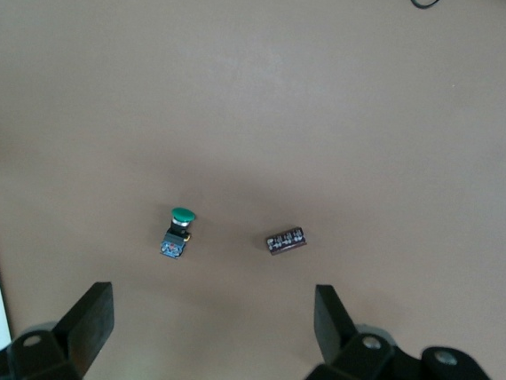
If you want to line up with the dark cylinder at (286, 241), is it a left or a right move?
right
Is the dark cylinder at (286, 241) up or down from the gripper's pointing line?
down
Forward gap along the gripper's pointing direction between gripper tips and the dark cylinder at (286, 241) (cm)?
39.0 centimetres
